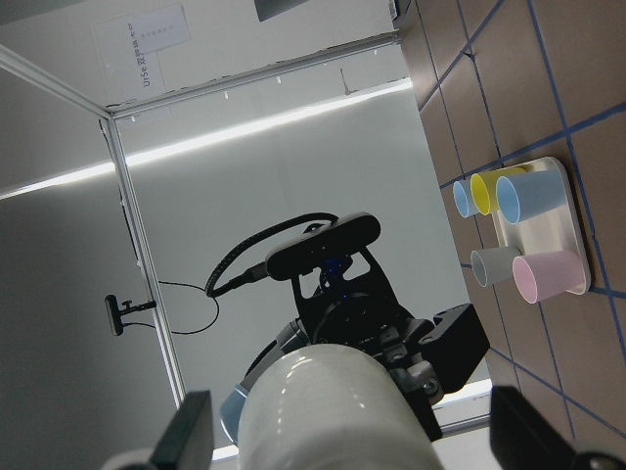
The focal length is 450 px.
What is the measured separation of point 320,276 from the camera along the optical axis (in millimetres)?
346

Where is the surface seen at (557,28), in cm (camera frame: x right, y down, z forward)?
(32.4, -27.6, 60.7)

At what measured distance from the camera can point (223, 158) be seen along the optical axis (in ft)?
8.590

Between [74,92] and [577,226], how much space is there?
3.986ft

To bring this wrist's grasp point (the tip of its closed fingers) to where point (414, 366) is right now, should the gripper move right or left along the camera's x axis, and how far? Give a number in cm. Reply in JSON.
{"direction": "right", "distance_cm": 3.6}

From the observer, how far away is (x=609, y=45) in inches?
20.39

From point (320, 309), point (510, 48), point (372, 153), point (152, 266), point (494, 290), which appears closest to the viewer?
point (320, 309)

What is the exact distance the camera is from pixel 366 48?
139.8 centimetres

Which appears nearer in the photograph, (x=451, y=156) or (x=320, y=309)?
(x=320, y=309)

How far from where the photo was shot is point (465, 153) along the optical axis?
1.075 m

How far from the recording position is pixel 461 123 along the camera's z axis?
104.7 cm

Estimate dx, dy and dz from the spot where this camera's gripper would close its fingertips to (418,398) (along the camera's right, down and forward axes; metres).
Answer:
(0.029, 0.007, 0.019)

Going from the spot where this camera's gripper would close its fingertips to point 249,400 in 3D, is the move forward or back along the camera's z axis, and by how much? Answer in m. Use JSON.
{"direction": "forward", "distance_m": 0.027}

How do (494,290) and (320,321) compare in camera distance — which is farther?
(494,290)

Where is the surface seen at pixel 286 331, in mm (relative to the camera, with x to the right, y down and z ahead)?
(-28, 93, 439)

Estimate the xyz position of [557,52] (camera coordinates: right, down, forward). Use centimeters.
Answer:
(33.1, -25.0, 62.0)

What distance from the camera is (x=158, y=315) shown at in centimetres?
141.4

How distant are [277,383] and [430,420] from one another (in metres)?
0.061

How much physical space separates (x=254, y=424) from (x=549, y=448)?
9.7 centimetres

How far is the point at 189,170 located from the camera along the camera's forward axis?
103.67 inches

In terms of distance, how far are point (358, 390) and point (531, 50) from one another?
693mm

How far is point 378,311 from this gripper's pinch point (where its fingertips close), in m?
0.146

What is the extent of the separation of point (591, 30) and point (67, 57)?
9.535 ft

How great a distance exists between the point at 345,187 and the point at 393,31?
4.116 feet

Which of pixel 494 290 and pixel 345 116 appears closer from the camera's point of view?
pixel 494 290

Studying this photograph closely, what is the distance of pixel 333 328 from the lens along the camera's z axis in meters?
0.298

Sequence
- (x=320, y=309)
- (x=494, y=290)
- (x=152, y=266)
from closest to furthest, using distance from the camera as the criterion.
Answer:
1. (x=320, y=309)
2. (x=494, y=290)
3. (x=152, y=266)
